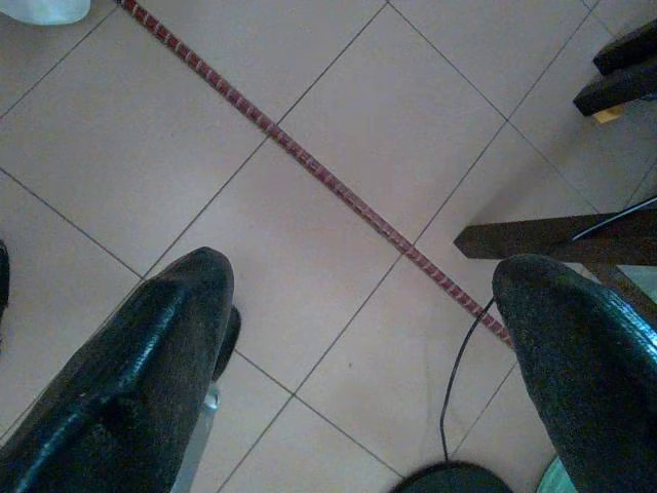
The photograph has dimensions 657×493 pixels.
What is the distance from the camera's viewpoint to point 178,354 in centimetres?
6.9

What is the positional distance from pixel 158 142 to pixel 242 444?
1.594 ft

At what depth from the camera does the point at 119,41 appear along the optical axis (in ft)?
2.062

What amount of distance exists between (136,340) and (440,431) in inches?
29.98

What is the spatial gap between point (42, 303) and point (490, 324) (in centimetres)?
71.7

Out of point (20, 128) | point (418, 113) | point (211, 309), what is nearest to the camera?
point (211, 309)

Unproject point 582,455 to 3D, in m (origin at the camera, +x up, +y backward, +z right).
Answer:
(-0.036, -0.070, 0.043)

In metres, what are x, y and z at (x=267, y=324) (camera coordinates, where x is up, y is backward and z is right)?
(-0.132, -0.664, -0.097)

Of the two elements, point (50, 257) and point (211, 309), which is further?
point (50, 257)

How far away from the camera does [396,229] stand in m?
0.712

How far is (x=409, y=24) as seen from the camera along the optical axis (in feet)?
2.382

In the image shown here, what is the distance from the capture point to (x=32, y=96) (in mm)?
604

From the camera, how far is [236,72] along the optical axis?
0.660m

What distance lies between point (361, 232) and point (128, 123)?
399 millimetres

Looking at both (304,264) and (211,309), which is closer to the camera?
(211,309)

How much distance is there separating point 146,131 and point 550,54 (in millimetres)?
742

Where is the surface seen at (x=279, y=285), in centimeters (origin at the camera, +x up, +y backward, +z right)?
(-7.0, -66.9, -7.8)

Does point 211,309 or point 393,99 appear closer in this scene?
point 211,309

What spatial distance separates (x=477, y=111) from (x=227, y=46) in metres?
0.447

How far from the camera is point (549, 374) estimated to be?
0.079 meters

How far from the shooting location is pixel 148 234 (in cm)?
63.0

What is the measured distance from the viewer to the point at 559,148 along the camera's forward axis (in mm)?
799

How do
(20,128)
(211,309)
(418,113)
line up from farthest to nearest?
1. (418,113)
2. (20,128)
3. (211,309)
